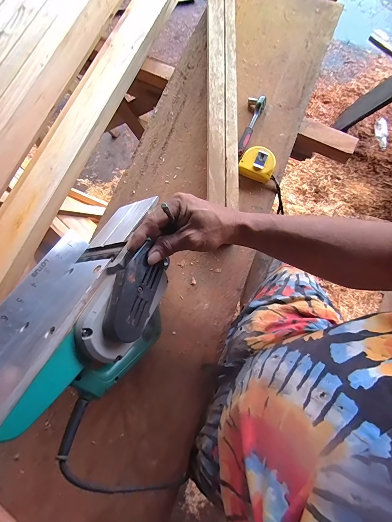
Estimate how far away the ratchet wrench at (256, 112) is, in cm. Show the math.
Edge pixels: (253, 97), (239, 160)
Real size across the view ≈ 13.6 cm
Size in the image = sqrt((253 - 239)^2 + (160 - 97)^2) = 65 px
Focal length ≈ 260 px
Distance from the camera = focal length * real size / size in the image = 260 * 13.6 / 65 = 54.4 cm
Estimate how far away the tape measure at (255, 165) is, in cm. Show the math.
Edge pixels: (241, 157), (274, 169)
Real size across the view ≈ 7.2 cm
Size in the image = sqrt((274 - 241)^2 + (169 - 157)^2) = 35 px
Distance from the camera = focal length * real size / size in the image = 260 * 7.2 / 35 = 53.5 cm
